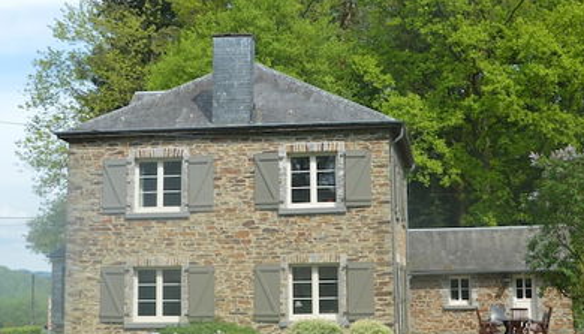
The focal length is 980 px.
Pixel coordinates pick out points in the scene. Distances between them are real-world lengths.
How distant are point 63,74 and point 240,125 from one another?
2040cm

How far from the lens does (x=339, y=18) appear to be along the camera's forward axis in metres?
43.3

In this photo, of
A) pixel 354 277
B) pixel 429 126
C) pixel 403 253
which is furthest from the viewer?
pixel 429 126

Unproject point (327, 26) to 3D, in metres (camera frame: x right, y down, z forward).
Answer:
(1.37, -5.47, 37.67)

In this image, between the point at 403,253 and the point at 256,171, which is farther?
the point at 403,253

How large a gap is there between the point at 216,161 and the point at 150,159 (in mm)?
1617

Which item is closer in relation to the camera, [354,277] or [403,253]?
[354,277]

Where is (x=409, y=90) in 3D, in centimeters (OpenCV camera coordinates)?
(441, -287, 3642)

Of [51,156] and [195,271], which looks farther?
[51,156]

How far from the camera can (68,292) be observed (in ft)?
77.2

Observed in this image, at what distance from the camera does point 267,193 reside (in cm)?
2266

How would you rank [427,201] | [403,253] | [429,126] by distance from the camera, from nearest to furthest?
[403,253], [429,126], [427,201]

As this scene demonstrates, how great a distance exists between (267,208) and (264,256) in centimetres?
110

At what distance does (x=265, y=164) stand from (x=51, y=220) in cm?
2810

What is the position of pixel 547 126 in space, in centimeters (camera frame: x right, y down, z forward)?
(878, -139, 3327)

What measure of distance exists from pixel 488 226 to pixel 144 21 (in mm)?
18922

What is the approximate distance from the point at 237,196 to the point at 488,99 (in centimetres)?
1391

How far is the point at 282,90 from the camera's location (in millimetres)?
23933

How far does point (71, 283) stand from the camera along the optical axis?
23.5 m

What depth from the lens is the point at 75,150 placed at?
937 inches

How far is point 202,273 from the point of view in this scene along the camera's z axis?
74.6 feet

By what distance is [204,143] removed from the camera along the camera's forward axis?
75.9 ft

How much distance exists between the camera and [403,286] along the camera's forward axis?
26.8m
